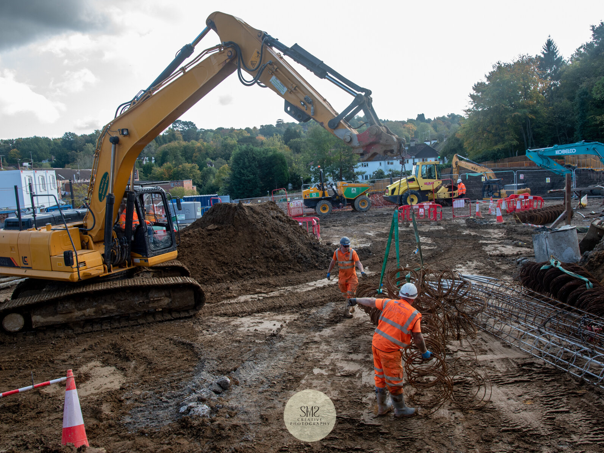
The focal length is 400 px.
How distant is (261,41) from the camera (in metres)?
7.88

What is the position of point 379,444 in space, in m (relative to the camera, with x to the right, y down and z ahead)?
(0.76, 2.12, 3.89)

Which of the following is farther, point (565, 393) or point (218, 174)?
point (218, 174)

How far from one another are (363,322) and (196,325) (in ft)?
9.99

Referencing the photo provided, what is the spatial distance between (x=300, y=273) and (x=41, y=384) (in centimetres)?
681

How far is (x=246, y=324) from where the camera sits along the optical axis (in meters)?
7.36

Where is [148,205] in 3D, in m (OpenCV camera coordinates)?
(-3.09, -0.42, 8.12)

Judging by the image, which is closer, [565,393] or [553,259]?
[565,393]

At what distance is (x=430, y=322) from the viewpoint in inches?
208

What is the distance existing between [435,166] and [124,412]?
951 inches

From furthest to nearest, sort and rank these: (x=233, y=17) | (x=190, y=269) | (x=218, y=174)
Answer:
1. (x=218, y=174)
2. (x=190, y=269)
3. (x=233, y=17)

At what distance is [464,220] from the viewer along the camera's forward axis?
63.4 feet

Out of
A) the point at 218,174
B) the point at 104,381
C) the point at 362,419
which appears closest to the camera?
the point at 362,419

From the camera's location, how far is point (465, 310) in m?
6.81

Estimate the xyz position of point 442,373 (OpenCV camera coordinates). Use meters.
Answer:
(1.58, 1.66, 4.48)

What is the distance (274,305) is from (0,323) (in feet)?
15.7

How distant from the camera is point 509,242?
13.5 metres

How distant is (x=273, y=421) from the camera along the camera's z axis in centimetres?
431

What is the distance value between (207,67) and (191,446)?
21.0 ft

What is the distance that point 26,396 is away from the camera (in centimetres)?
511

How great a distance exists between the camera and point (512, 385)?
187 inches

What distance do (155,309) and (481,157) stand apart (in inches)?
1887

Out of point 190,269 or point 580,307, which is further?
point 190,269
